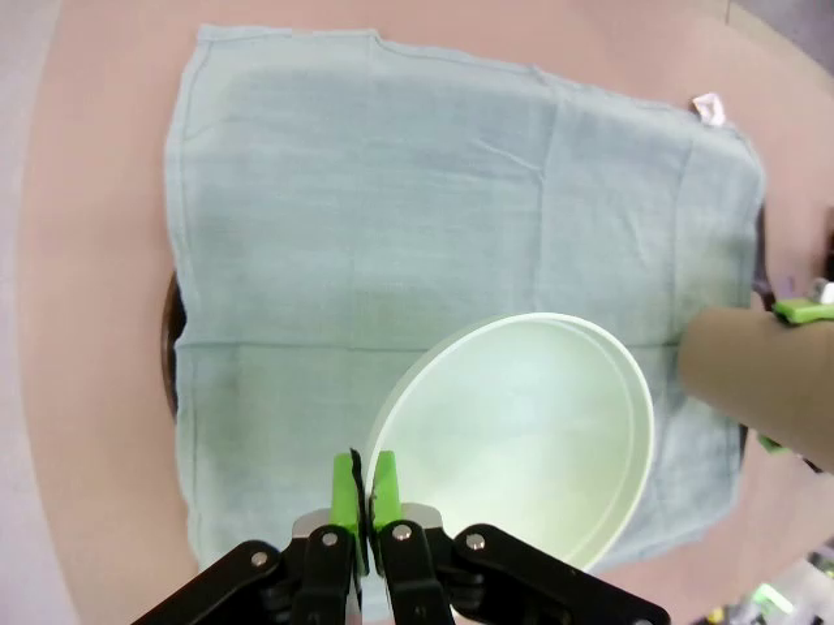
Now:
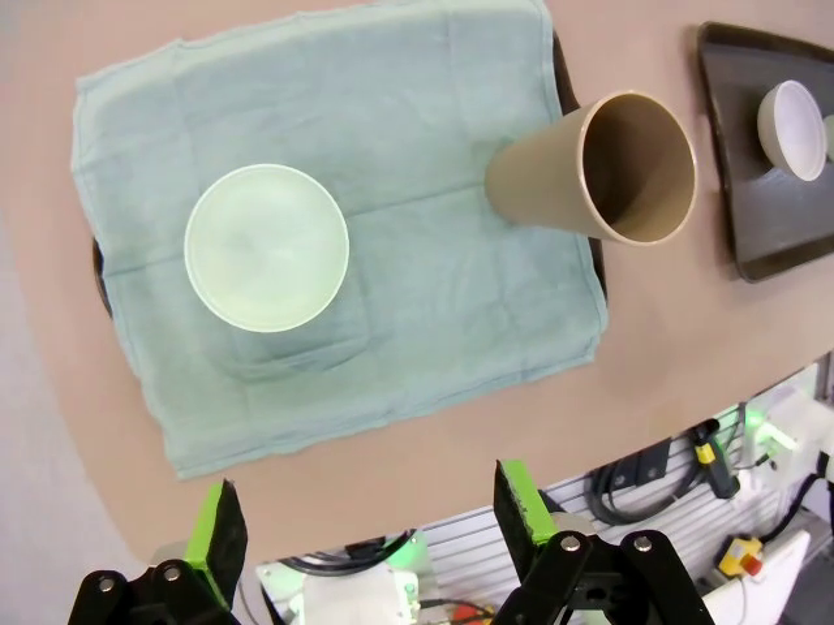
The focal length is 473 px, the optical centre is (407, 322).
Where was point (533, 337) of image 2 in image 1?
[672, 518]
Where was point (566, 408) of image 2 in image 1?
[660, 584]
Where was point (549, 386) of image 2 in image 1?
[656, 562]
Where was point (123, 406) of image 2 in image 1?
[143, 523]
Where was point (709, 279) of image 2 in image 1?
[795, 461]
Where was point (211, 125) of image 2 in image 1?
[399, 170]
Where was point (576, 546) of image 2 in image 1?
on the gripper
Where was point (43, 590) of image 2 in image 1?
out of view
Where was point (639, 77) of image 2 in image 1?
[795, 254]
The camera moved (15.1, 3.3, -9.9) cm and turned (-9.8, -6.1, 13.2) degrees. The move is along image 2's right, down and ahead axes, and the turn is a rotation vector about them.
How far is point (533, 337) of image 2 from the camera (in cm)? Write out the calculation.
Same point in image 1: (672, 518)
Lens distortion: too large to triangulate
Depth: about 39.2 cm
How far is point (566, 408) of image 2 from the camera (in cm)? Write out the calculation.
Same point in image 1: (660, 584)
Lens distortion: too large to triangulate
Depth: about 43.6 cm
